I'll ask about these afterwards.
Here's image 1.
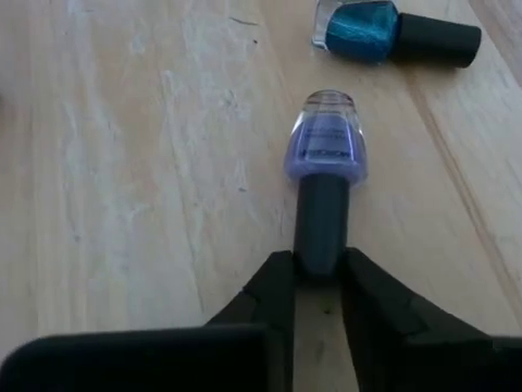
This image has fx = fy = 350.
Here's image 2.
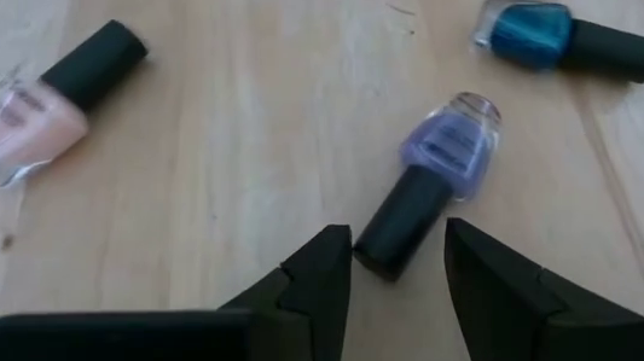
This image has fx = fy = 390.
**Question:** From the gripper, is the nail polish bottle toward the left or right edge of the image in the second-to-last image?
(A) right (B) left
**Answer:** A

